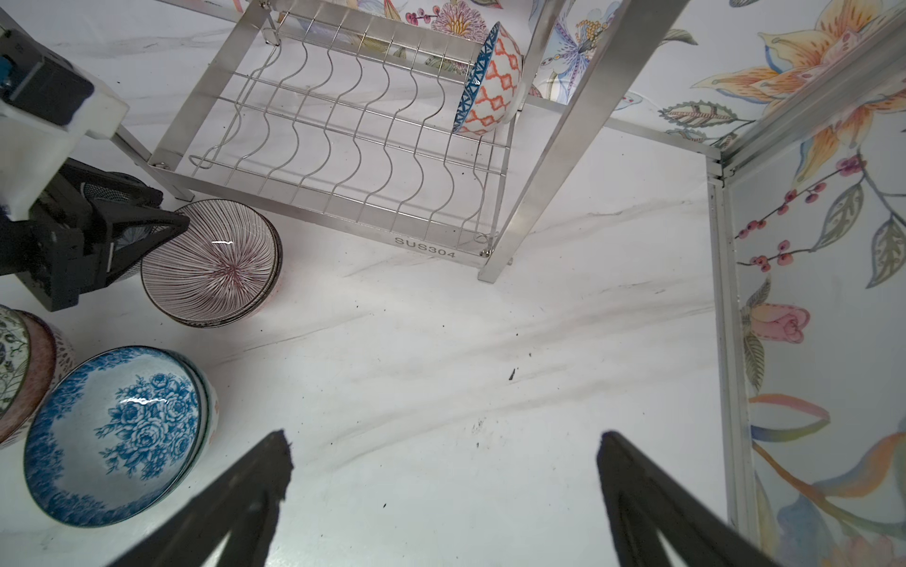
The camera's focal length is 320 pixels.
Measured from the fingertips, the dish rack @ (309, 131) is 442 mm away.
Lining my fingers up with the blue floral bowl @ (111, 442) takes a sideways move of 282 mm left.
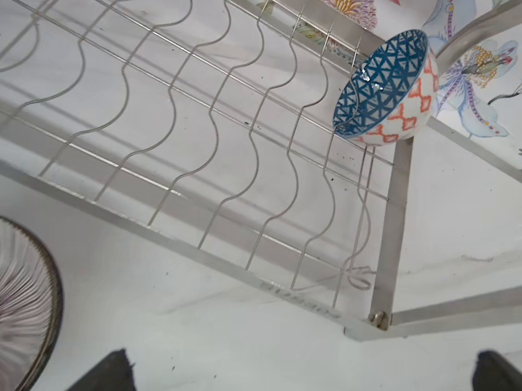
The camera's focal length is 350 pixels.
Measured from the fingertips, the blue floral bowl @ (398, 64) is 328 mm away.
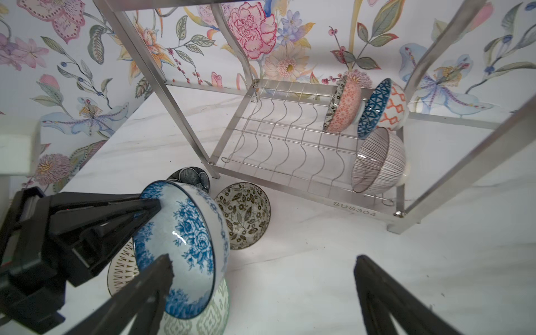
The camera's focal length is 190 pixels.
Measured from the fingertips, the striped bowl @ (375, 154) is 343 mm away.
